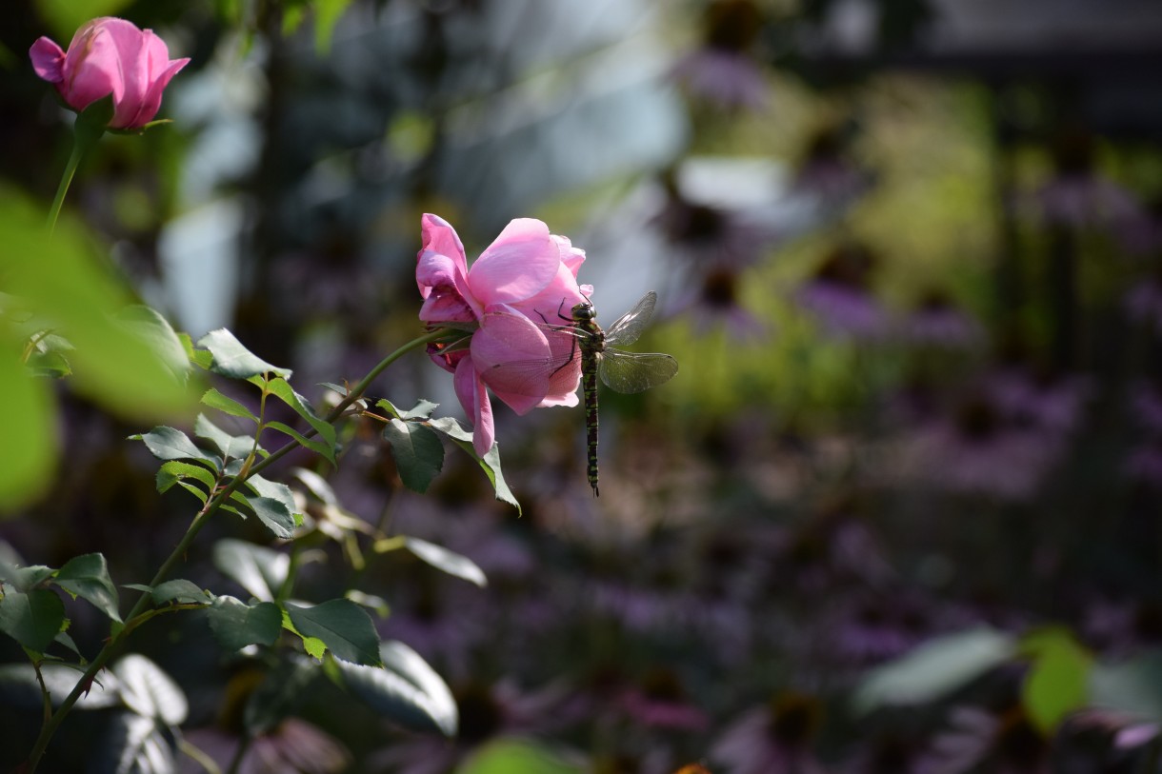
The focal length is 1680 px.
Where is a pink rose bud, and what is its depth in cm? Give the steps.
Location: (110, 69)
Edges: (28, 52), (169, 80)
Span in pixels = sqrt((169 - 28)**2 + (80 - 52)**2) = 144 px
Physical span ~ 4.7 cm
Depth = focal length * physical span / span in pixels = 1680 * 4.7 / 144 = 54.8 cm
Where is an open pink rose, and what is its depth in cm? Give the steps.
Location: (502, 317)
Edges: (489, 246), (523, 412)
Span in pixels = sqrt((523 - 489)**2 + (412 - 246)**2) = 169 px
Physical span ~ 5.6 cm
Depth = focal length * physical span / span in pixels = 1680 * 5.6 / 169 = 55.7 cm
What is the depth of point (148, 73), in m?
0.554
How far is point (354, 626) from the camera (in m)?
0.540
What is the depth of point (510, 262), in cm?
54.8
